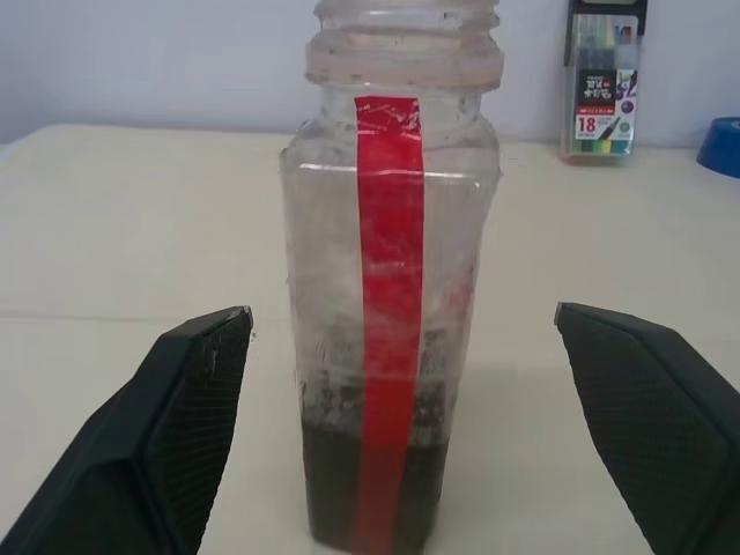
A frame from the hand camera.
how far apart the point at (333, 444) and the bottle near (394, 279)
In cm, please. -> About 5.7cm
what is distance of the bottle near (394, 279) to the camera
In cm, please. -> About 9.9cm
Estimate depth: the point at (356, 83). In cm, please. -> About 9.1cm
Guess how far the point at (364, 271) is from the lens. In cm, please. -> About 9.9cm
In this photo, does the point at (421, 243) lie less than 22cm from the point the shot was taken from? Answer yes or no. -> Yes
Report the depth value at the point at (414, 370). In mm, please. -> About 112mm
